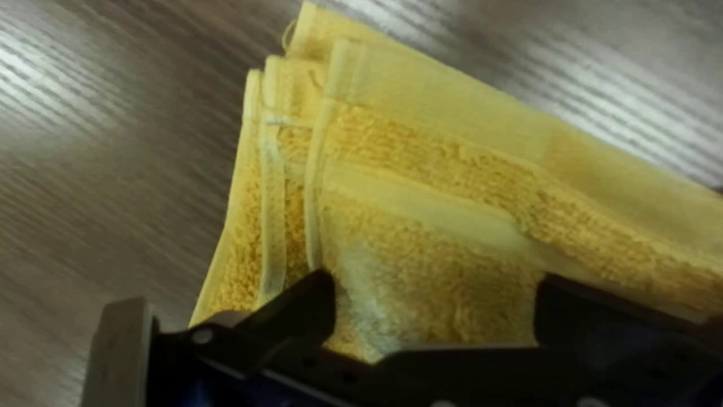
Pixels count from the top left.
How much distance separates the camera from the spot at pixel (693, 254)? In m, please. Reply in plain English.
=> Roughly 0.127 m.
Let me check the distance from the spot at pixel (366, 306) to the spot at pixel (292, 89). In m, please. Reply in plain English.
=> It comes to 0.079 m.
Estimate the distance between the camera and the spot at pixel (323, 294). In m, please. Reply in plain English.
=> Somewhere near 0.136 m.
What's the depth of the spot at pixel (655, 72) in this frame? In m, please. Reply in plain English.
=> I'd say 0.132 m.
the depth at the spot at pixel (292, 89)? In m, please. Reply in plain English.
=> 0.142 m.
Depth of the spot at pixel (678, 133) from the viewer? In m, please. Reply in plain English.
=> The depth is 0.134 m.
